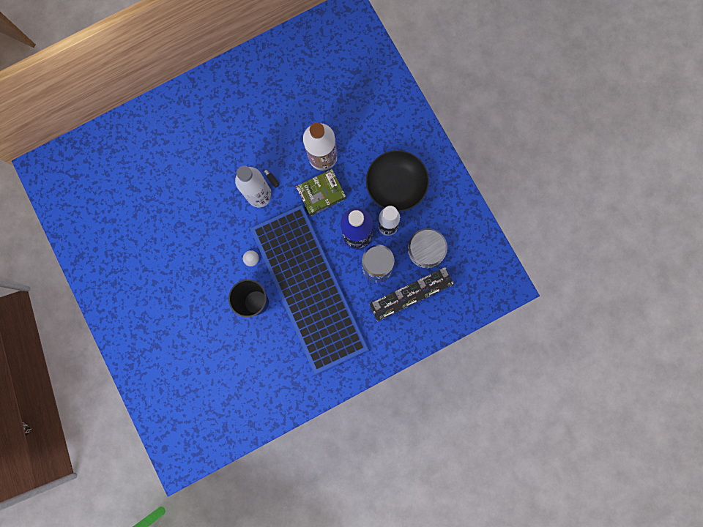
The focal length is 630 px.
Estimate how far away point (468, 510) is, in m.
2.007
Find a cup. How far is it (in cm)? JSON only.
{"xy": [247, 298], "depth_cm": 141.2}
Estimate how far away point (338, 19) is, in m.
1.504
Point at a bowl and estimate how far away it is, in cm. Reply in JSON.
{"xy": [397, 180], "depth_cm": 144.1}
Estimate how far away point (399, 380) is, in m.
2.070
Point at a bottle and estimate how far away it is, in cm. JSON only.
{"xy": [389, 221], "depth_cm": 130.8}
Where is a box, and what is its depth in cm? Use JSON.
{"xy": [411, 293], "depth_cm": 136.3}
